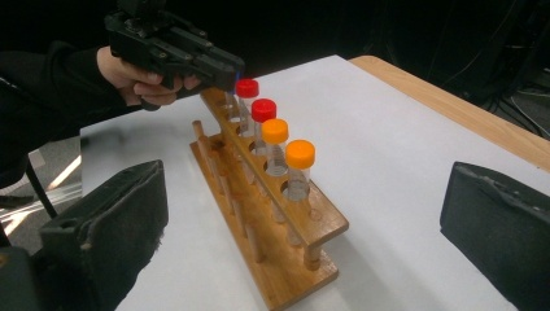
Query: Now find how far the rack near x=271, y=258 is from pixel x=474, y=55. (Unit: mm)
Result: 1457 millimeters
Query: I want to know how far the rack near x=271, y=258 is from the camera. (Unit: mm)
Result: 255 millimeters
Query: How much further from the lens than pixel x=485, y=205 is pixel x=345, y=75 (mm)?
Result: 464 millimeters
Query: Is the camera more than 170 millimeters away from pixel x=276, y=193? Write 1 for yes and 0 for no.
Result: 1
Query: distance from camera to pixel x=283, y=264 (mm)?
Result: 250 millimeters
